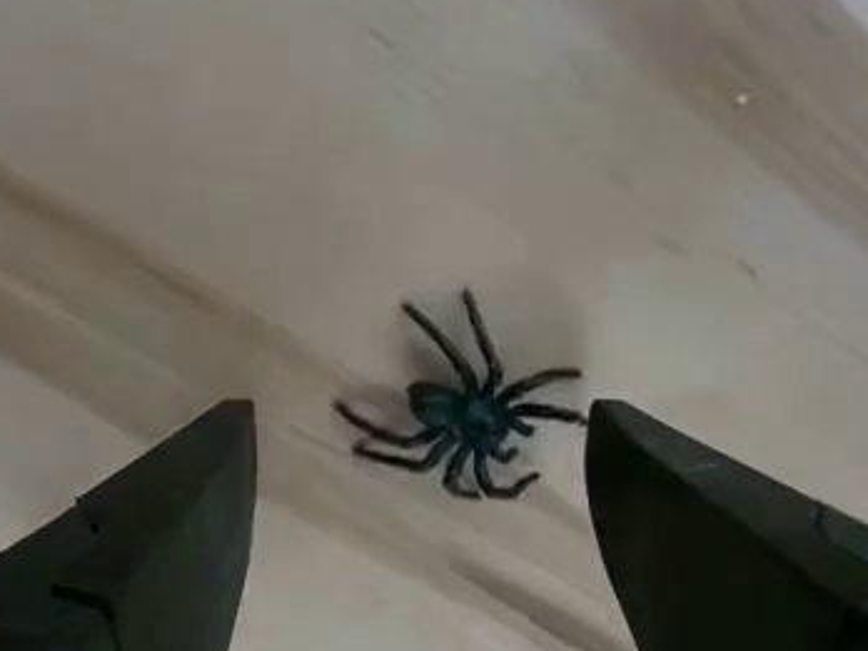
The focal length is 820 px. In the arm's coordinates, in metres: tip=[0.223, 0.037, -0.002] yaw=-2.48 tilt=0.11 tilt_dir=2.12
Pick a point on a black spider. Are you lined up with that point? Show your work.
Black spider: at (465, 415)
Where the gripper would land: (441, 428)
Gap right in the picture: about 0.003 m
Gap up in the picture: about 0.003 m
Picture right, in the arm's axes = (cos(yaw), sin(yaw)) = (cos(-2.48), sin(-2.48)) = (-0.789, -0.614)
Picture up, in the arm's axes = (-sin(yaw), cos(yaw)) = (0.614, -0.789)
Move = gap right * picture right + gap up * picture up = 0.003 * (-0.789, -0.614) + 0.003 * (0.614, -0.789) = (-0.001, -0.004) m
New position = tip + move = (0.223, 0.037) + (-0.001, -0.004) = (0.222, 0.033) m
Distance to move = sqrt((-0.001)^2 + (-0.004)^2) = 0.004 m
Lined up (within 0.02 m)? 0.004 < 0.02, so yes
